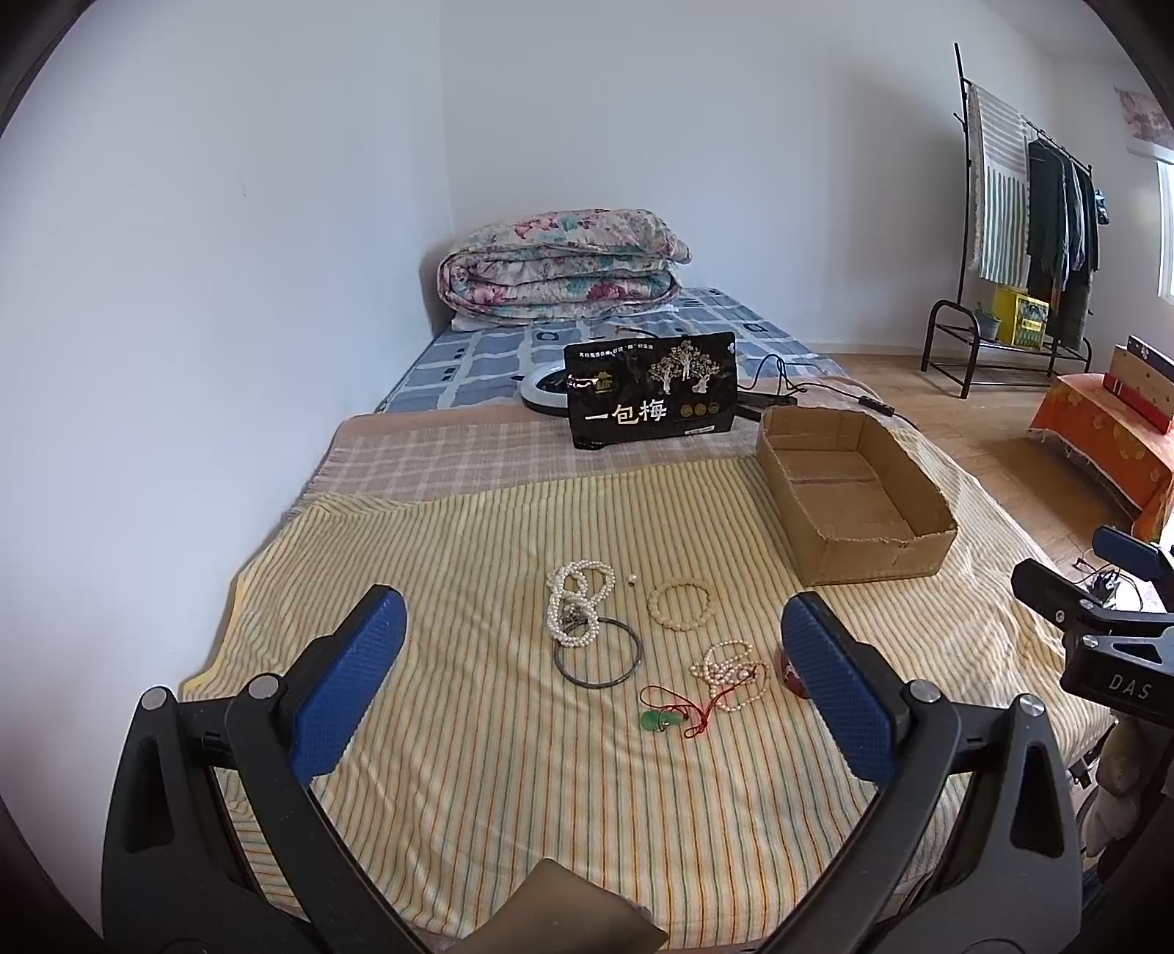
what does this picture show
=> A gripper with blue pads is facing a bed where necklaces, bracelets and a green pendant on a red cord lie on a striped cloth.
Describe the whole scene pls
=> A bed in a white-walled room is covered with a yellow striped cloth, with several pieces of jewelry laid out between the gripper's blue-padded jaws. Behind them are an open cardboard box and a black bag with Chinese text, with a folded floral quilt at the far end of the bed. On the right there's a clothes rack with hanging clothes and an orange-covered surface with boxes on it.
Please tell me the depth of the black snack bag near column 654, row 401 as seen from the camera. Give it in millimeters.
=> Around 597 mm
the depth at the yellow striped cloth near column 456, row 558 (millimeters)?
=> Around 440 mm
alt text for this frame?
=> Gripper view of beaded jewelry and an open cardboard box on a striped cloth over a bed.
